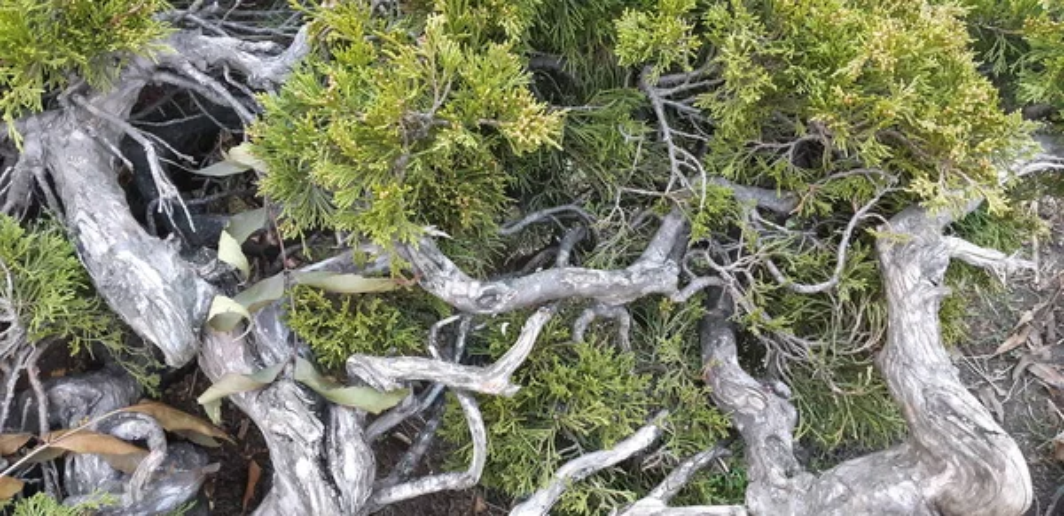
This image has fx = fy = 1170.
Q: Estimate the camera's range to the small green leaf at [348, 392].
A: roughly 1.23 meters
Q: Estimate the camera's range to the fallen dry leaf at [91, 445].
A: roughly 1.28 meters
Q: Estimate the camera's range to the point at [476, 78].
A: roughly 1.07 meters
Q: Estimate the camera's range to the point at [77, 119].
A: roughly 1.25 meters
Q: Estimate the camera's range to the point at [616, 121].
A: roughly 1.31 meters
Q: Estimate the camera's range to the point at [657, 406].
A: roughly 1.39 meters
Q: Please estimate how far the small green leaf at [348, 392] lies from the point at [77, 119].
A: roughly 0.41 meters
